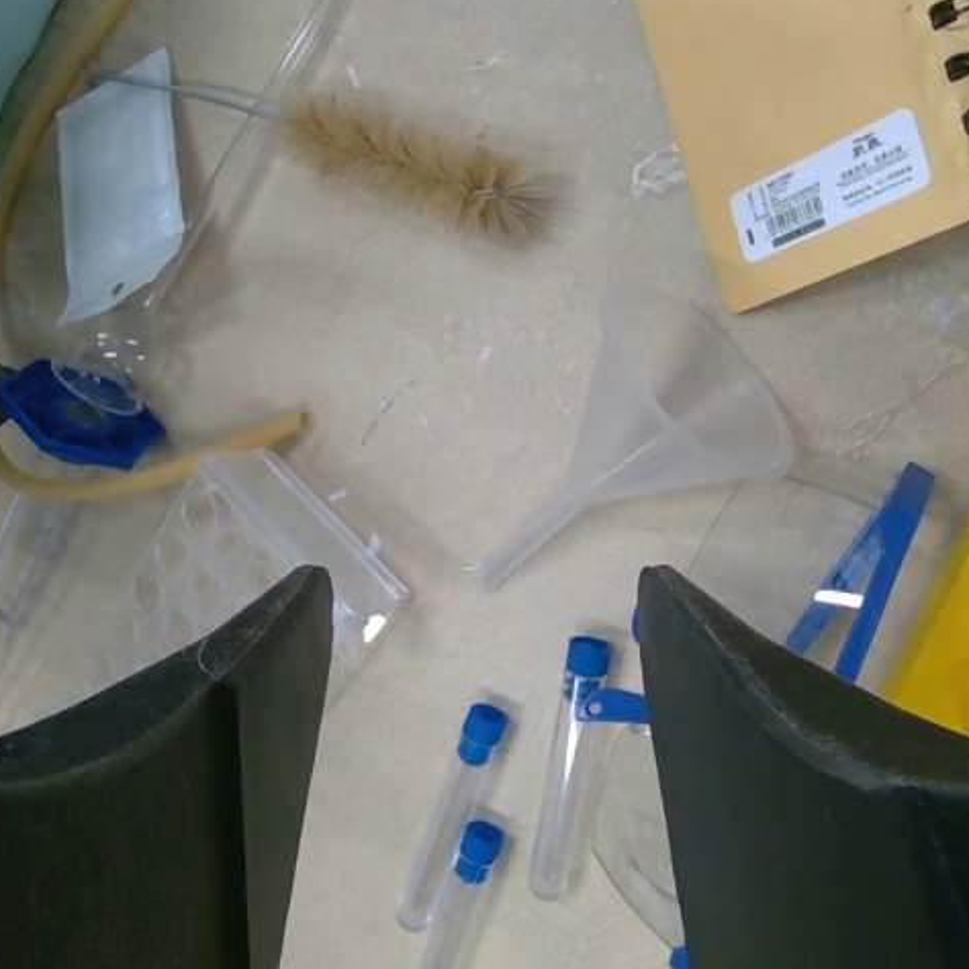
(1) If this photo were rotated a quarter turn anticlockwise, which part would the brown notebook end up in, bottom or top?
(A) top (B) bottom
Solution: A
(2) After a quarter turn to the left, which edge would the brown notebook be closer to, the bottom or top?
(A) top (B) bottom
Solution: A
